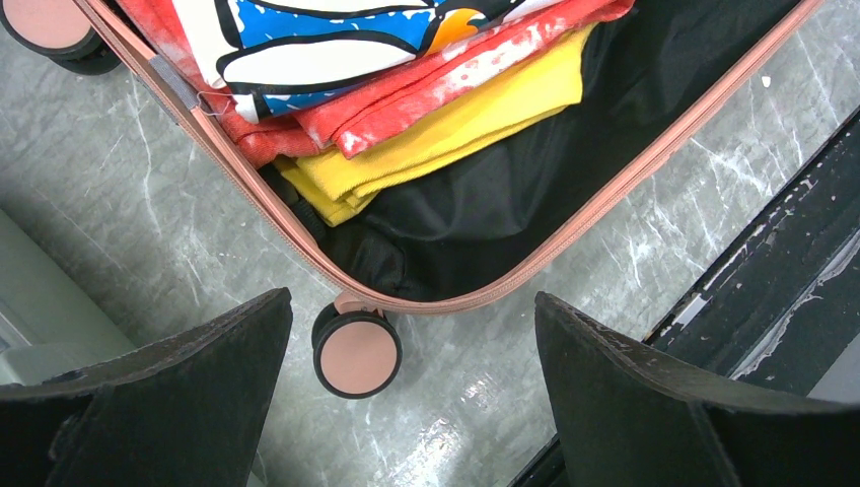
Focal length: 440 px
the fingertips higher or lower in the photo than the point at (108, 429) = higher
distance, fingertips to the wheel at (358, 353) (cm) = 13
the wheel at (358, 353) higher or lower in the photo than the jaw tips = lower
